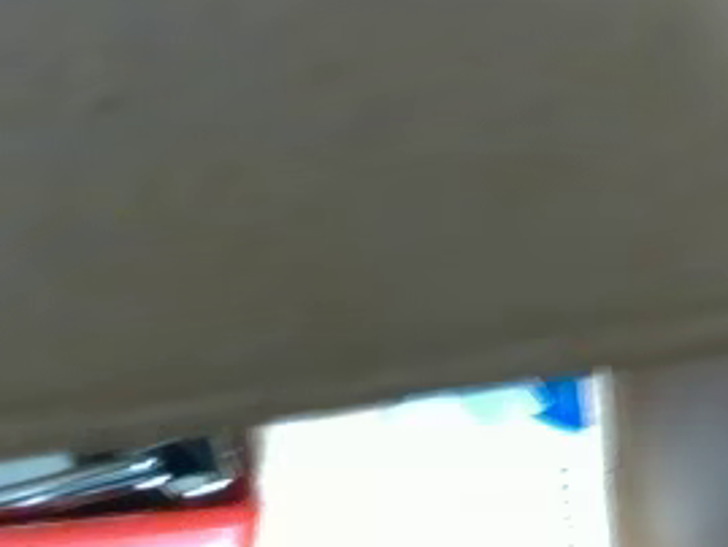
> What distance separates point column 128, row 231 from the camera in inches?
1.6 inches
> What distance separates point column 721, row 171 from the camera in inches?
1.7 inches
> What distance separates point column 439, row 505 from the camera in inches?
5.6 inches
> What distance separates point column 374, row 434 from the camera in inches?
5.5 inches
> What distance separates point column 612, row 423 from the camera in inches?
5.5 inches
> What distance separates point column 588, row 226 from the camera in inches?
1.6 inches
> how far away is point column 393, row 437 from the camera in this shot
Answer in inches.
5.5 inches
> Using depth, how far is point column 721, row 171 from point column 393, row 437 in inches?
4.1 inches
